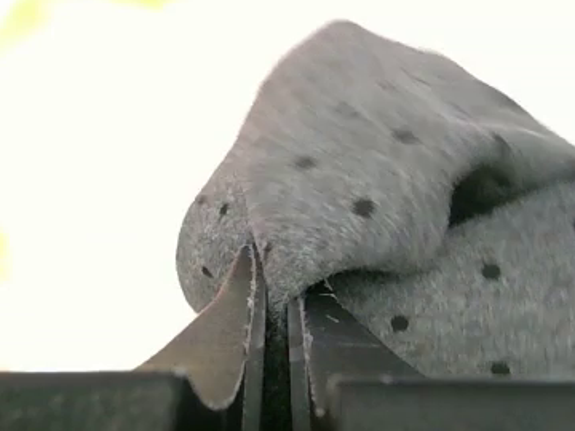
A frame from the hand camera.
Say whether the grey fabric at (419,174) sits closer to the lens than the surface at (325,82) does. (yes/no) yes
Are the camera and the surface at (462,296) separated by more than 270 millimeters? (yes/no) no
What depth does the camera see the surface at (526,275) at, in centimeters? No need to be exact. 16 centimeters
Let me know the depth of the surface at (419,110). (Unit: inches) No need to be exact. 7 inches
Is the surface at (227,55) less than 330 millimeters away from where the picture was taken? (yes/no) no
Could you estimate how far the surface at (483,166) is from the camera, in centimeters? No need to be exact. 16 centimeters
